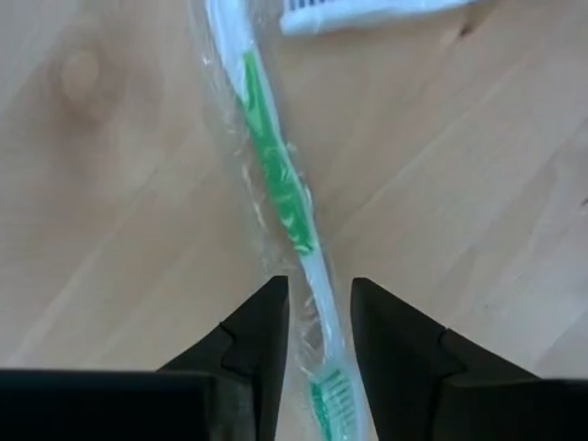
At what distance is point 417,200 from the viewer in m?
0.135

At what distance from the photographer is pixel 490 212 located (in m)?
0.138

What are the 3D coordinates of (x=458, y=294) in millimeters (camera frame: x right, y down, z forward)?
(58, 26, 141)

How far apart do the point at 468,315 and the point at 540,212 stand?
44mm

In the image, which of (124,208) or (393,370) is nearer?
(393,370)

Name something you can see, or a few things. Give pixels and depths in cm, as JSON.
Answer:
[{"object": "green toothbrush", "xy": [277, 159], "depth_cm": 12.4}]

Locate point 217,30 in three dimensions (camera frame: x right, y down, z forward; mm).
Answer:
(-23, -58, 121)

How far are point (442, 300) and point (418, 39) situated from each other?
3.46 inches

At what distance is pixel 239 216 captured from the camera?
129 millimetres

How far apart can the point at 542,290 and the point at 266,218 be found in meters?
0.103

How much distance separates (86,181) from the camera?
124mm

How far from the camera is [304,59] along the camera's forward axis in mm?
124

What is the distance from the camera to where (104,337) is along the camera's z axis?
0.430 feet

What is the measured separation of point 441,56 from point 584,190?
69 mm

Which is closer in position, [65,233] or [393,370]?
[393,370]

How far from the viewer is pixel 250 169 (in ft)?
0.416

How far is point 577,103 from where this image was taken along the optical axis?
0.135m

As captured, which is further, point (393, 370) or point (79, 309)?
point (79, 309)
